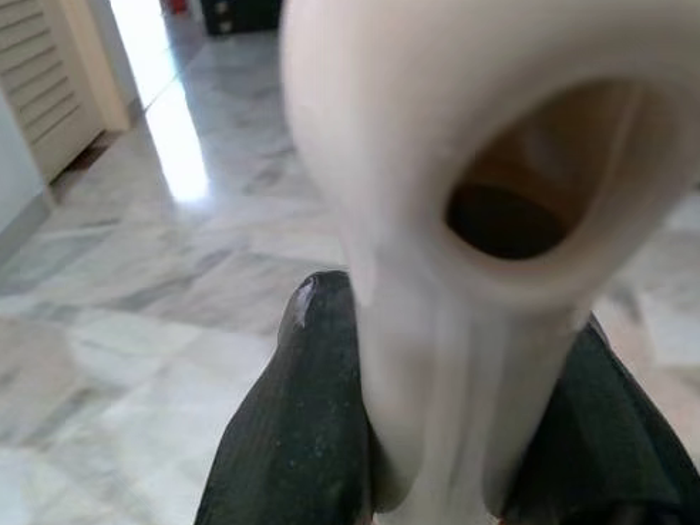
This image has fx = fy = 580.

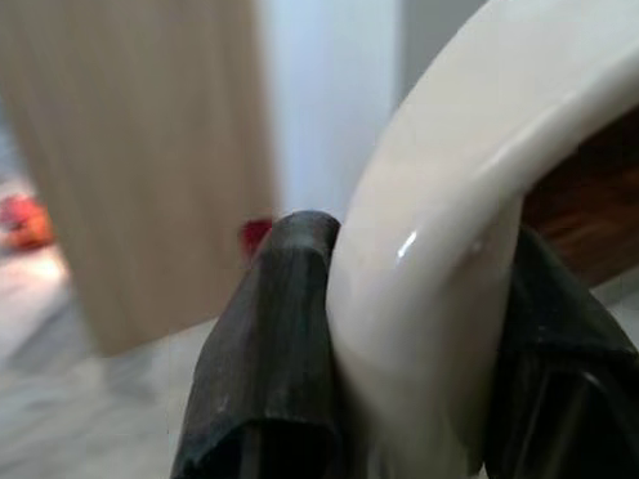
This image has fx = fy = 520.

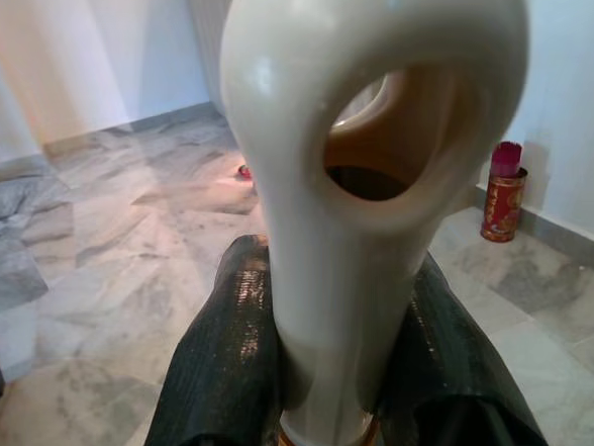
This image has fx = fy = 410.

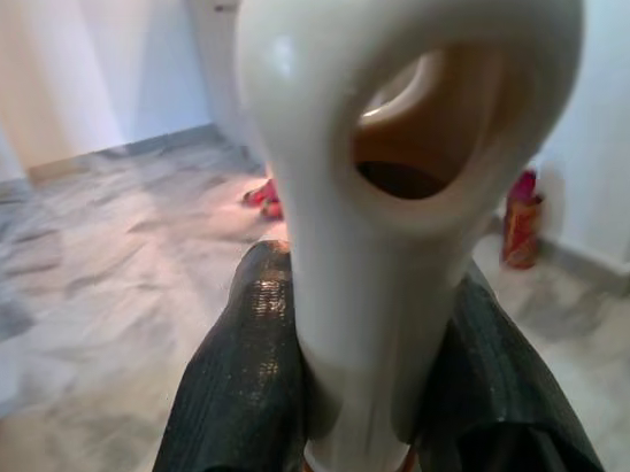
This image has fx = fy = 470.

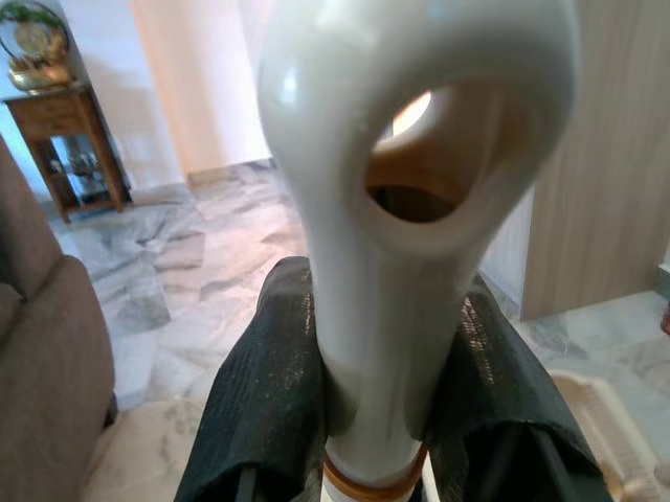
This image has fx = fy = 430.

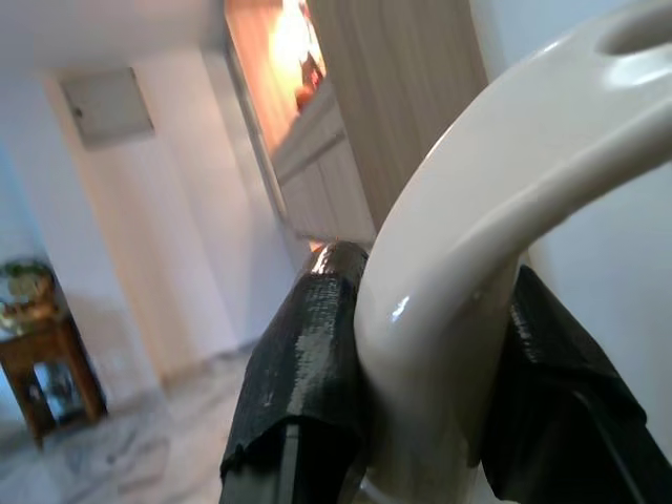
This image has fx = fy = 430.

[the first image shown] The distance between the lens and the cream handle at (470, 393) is 56 mm.
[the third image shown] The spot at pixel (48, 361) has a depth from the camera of 1087 mm.
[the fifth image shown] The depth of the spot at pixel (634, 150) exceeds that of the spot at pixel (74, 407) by 157 mm.
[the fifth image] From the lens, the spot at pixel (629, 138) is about 997 mm away.
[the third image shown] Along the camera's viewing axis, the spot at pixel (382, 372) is 68 mm out.
